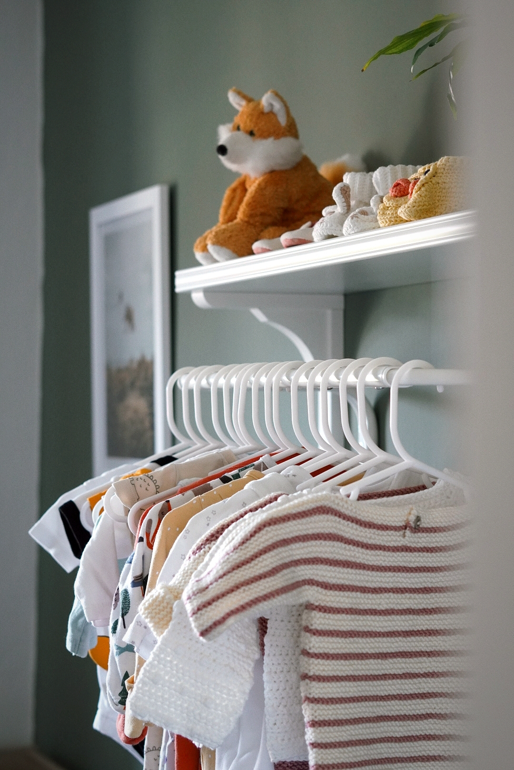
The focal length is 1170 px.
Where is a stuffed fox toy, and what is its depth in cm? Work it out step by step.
Pixel: (263, 179)
Edge pixels: (246, 255), (280, 96)
Apparent size = √((280 − 246)² + (255 − 96)²) = 163 px
Actual size ≈ 21.9 cm
Depth = focal length × actual size / apparent size = 1170 × 21.9 / 163 = 157.2 cm
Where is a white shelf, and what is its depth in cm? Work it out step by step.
Pixel: (339, 264)
Edge pixels: (174, 289), (472, 234)
Apparent size = √((472 − 174)² + (289 − 234)²) = 303 px
Actual size ≈ 35.1 cm
Depth = focal length × actual size / apparent size = 1170 × 35.1 / 303 = 135.5 cm
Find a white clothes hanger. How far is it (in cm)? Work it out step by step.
Pixel: (398, 443)
Edge pixels: (401, 470), (407, 362)
Apparent size = √((407 − 401)² + (470 − 362)²) = 108 px
Actual size ≈ 10.9 cm
Depth = focal length × actual size / apparent size = 1170 × 10.9 / 108 = 118.1 cm
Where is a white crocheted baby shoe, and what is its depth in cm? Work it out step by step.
Pixel: (334, 214)
Edge pixels: (321, 240), (351, 172)
Apparent size = √((351 − 321)² + (240 − 172)²) = 74 px
Actual size ≈ 8.8 cm
Depth = focal length × actual size / apparent size = 1170 × 8.8 / 74 = 139.1 cm
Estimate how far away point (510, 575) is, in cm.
71.6
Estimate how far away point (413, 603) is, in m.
1.133
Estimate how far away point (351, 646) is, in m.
1.113
